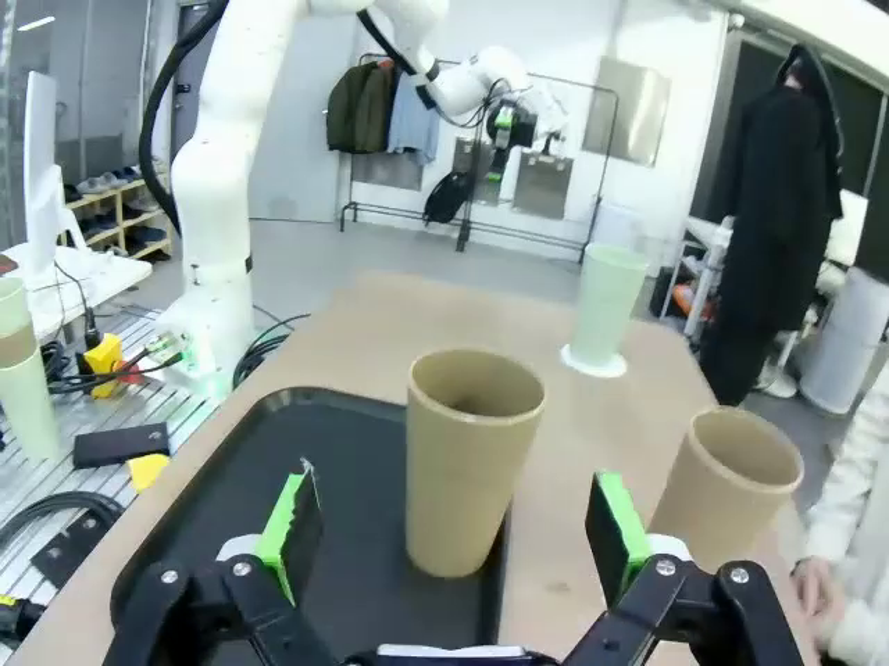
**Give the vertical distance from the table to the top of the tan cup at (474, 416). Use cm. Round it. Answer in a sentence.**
Its top is 16 cm up.

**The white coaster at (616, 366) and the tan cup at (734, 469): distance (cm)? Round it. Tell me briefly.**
About 38 cm, straight-line.

